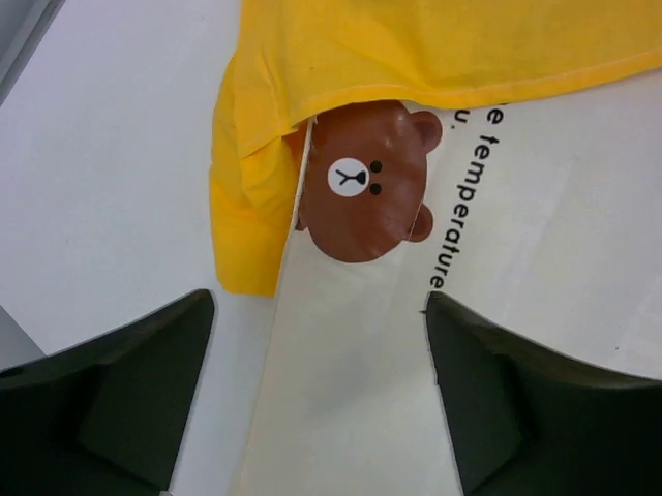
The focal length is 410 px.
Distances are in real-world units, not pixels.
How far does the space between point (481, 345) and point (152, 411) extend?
0.083m

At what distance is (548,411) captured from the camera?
6.6 cm

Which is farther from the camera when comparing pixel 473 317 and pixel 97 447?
pixel 473 317

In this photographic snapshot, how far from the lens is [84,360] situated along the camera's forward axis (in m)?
0.083

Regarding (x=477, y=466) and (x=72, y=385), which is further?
(x=477, y=466)

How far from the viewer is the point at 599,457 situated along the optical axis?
58mm

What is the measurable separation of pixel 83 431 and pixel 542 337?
0.743 feet

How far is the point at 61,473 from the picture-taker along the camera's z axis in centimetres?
7.0

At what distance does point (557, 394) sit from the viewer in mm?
64

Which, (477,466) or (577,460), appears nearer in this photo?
(577,460)

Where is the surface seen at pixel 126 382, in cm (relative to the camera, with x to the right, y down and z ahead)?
(-4.6, 2.9, 8.9)

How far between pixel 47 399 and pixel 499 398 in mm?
84

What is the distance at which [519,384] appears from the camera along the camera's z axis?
0.250ft

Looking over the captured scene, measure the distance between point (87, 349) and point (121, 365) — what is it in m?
0.011

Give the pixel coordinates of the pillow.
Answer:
(564, 258)

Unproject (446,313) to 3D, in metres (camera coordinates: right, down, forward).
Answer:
(0.034, 0.018, 0.123)

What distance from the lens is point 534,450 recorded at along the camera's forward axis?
0.234ft

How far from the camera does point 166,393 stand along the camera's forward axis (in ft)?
0.361
